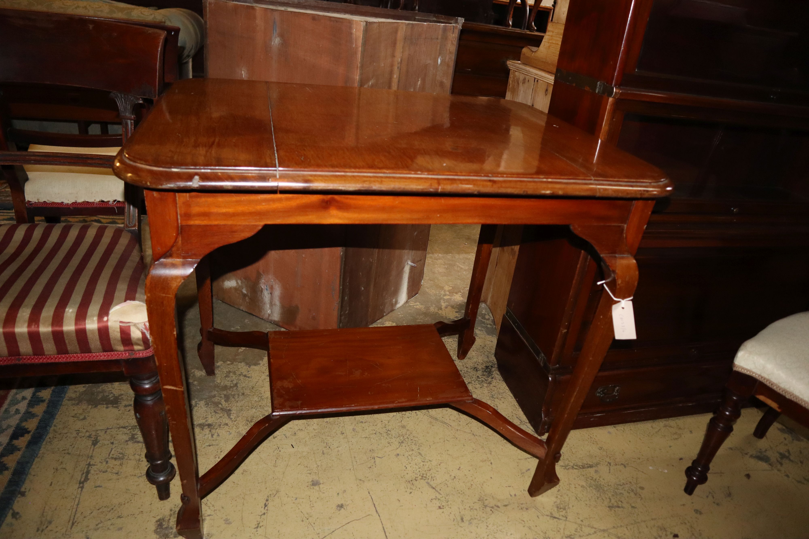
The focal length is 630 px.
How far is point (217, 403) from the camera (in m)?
1.626
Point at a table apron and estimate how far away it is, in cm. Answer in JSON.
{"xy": [394, 208], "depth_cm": 100.6}
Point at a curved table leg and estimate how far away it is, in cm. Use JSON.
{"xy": [599, 330], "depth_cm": 123.1}
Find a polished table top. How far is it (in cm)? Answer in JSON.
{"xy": [370, 144], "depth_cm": 103.1}
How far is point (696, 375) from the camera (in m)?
1.710
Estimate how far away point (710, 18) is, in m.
1.341
